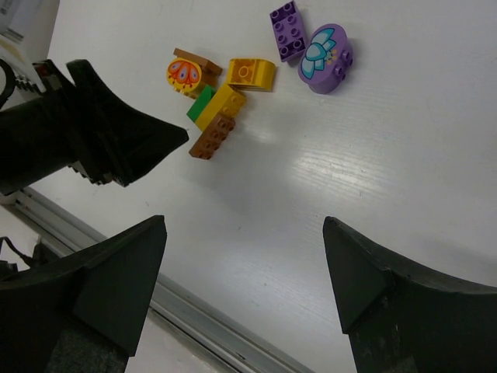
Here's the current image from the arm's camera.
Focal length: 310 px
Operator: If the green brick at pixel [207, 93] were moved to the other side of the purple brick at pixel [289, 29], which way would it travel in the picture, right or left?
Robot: Right.
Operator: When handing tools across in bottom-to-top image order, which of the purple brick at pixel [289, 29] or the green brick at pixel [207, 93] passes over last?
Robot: The purple brick.
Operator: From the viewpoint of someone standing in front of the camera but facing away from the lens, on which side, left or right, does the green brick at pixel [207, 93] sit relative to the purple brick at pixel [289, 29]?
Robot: Left.
